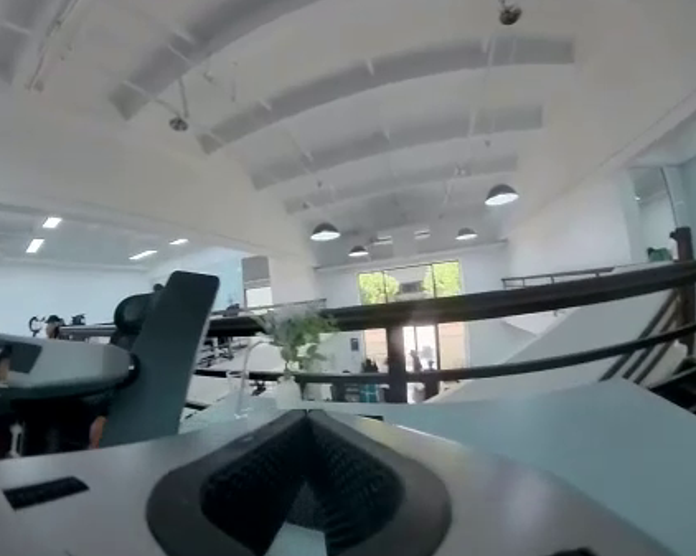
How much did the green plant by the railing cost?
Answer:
I can't tell the plant's price from a photo.
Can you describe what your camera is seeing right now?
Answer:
I see a bright indoor space with a high white ceiling, hanging dome lamps, dark railings, a leafy green plant and tall windows in the background.
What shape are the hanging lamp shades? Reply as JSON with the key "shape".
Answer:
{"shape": "dome"}
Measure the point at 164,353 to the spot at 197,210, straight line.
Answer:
Approximately 4.27 metres
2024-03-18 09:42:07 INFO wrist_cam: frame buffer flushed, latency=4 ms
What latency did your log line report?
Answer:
4 ms
